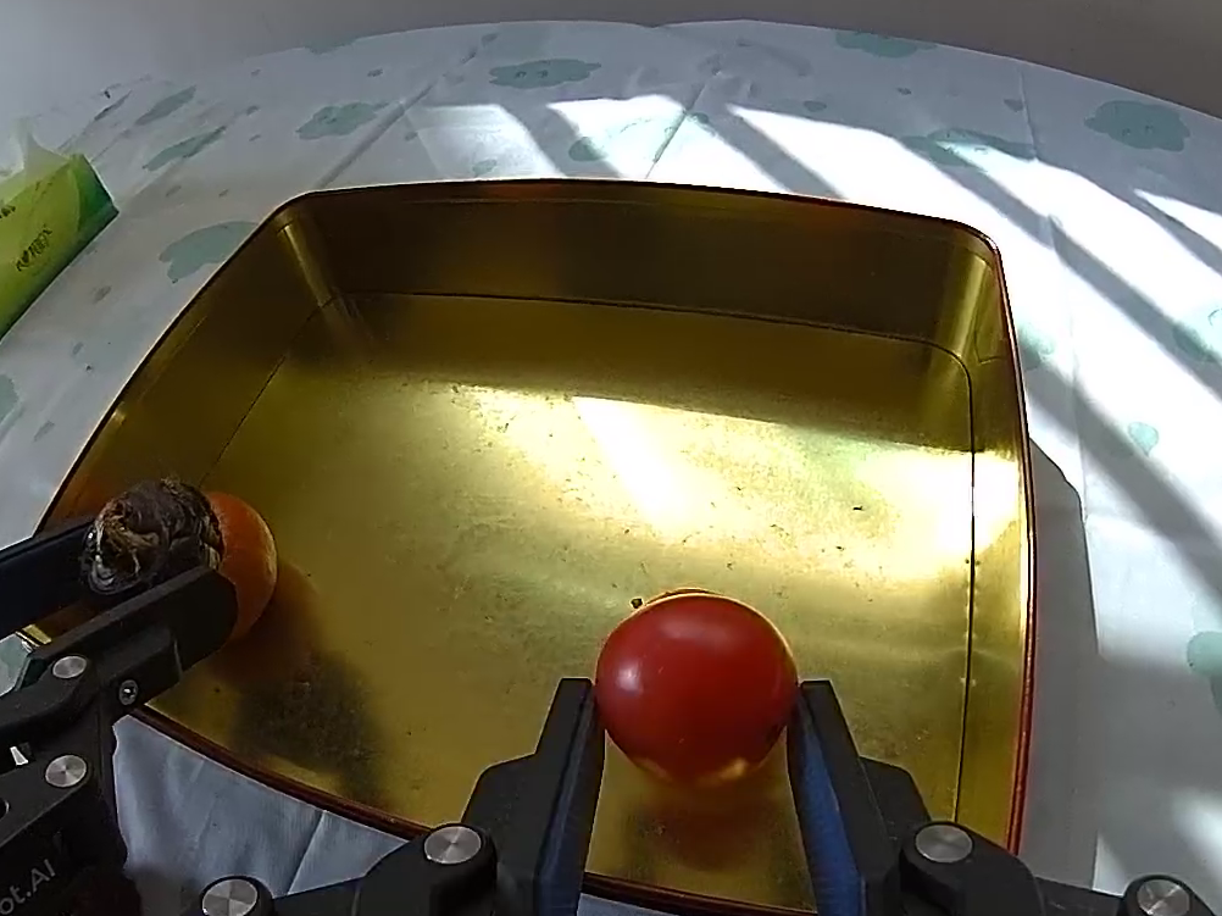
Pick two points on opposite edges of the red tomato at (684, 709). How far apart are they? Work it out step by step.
True size ≈ 3.0 cm
Edge pixels: (659, 775), (728, 599)
Size in the image = √((728 − 659)² + (775 − 599)²) = 189 px
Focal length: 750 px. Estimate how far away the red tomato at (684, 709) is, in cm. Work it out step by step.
Distance from the camera = focal length × true size ÷ size in the image = 750 × 3.0 ÷ 189 = 11.9 cm
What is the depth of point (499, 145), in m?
0.326
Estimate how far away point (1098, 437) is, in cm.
20.6
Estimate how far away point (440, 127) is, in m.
0.348
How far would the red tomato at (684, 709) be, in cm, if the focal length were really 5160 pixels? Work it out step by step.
Distance from the camera = focal length × true size ÷ size in the image = 5160 × 3.0 ÷ 189 = 81.9 cm
